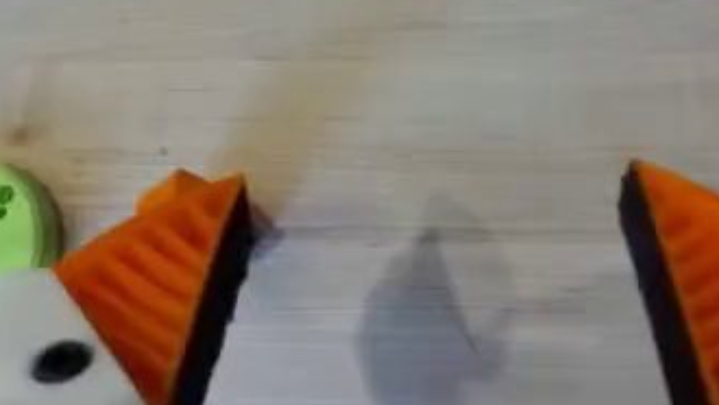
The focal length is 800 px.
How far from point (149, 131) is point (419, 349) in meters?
0.174

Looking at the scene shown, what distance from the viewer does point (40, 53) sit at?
16.95 inches

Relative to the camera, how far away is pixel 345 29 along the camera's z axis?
402 millimetres

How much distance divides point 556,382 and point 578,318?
0.097 feet

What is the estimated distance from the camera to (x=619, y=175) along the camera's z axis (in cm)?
36.5

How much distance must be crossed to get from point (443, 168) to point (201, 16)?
152mm

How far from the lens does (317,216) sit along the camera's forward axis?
38.9 cm

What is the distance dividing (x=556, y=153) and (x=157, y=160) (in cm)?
19.8

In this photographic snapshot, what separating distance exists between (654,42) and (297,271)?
20.4 centimetres

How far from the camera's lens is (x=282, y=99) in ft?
1.319

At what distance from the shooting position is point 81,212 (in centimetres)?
41.1

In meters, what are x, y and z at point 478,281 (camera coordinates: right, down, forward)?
(0.055, 0.037, 0.369)

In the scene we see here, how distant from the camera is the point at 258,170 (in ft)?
1.305

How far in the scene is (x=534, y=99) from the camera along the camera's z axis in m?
0.378

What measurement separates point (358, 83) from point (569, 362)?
0.166 meters

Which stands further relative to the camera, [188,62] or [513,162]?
[188,62]

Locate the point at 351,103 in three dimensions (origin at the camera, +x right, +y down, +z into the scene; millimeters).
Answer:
(-4, -49, 395)

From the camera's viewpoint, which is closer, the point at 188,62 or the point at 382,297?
the point at 382,297

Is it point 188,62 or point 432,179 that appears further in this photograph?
point 188,62

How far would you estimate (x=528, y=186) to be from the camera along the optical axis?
0.372 meters

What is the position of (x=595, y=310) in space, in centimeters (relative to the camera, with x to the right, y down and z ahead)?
(10.7, 4.9, 35.8)
